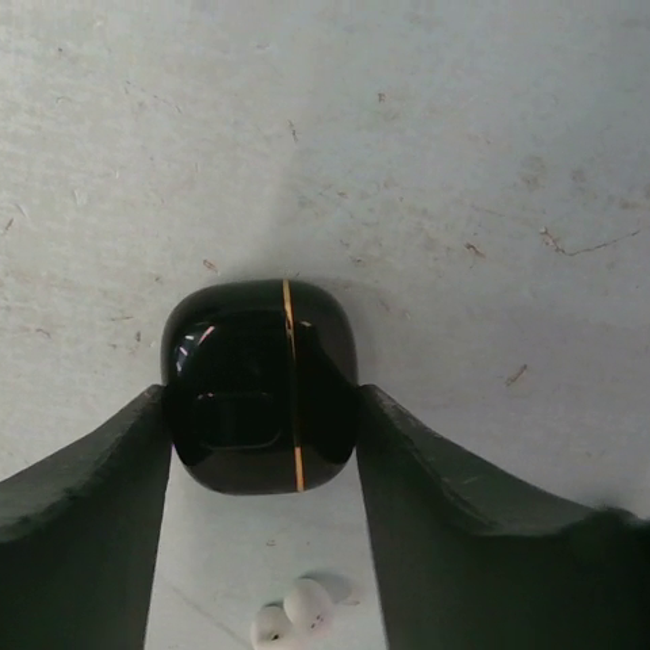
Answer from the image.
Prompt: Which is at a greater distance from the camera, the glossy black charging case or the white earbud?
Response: The white earbud.

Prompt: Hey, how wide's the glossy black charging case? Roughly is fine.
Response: 4 cm.

